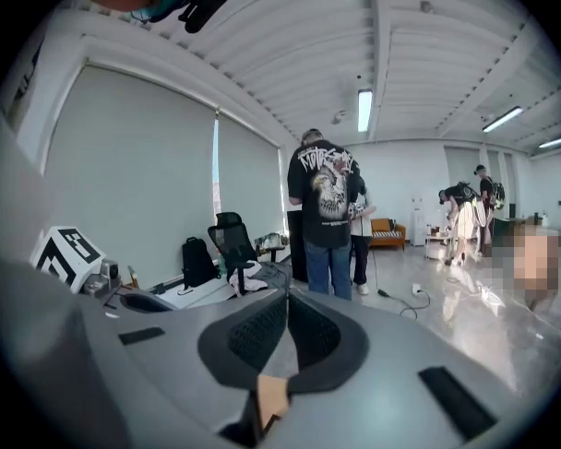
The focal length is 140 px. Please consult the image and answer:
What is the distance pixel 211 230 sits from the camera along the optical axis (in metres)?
1.404

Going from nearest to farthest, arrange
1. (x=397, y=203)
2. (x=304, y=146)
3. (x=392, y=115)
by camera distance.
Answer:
1. (x=304, y=146)
2. (x=392, y=115)
3. (x=397, y=203)

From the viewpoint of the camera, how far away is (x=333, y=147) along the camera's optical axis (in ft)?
2.602

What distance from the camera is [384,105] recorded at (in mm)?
1713

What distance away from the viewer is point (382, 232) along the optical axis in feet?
9.310

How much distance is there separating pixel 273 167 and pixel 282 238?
1.596 m

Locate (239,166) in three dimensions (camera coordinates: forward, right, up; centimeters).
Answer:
(210.8, -66.6, 93.2)

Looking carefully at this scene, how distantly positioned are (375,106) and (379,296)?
2890 millimetres

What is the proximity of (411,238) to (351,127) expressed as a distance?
10.388 ft

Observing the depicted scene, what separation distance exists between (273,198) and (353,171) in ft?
7.413

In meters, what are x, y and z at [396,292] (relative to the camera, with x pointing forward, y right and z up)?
(1.302, 1.404, -0.849)

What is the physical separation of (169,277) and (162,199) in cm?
80.7

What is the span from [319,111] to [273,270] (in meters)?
2.940

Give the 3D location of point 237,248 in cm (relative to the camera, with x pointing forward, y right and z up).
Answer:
(158.4, -50.0, -28.0)

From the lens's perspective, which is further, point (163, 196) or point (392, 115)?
point (392, 115)

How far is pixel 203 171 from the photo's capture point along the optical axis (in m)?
1.584

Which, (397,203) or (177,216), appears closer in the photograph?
(177,216)

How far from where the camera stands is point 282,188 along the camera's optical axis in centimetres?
330.7

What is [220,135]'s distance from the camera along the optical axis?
1.741 metres

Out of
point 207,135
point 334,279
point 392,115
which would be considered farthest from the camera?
point 392,115

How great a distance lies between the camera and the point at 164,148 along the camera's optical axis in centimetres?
114.2

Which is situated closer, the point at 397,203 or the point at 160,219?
the point at 160,219

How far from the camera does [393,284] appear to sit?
1479 millimetres
